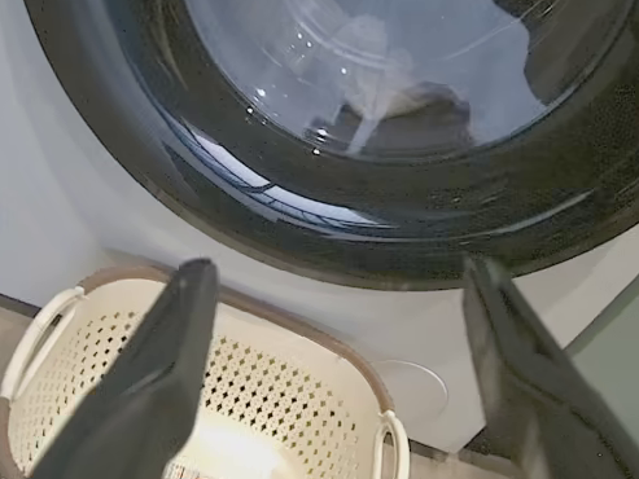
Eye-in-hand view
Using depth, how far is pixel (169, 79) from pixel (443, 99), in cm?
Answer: 19.8 centimeters
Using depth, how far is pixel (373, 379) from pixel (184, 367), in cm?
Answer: 50.8 centimeters
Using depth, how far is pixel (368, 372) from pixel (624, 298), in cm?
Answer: 23.2 centimeters
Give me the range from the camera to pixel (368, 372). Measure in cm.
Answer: 58.7 centimeters
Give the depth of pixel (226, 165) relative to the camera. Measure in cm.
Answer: 47.7 centimeters
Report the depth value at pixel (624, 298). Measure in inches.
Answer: 21.4 inches
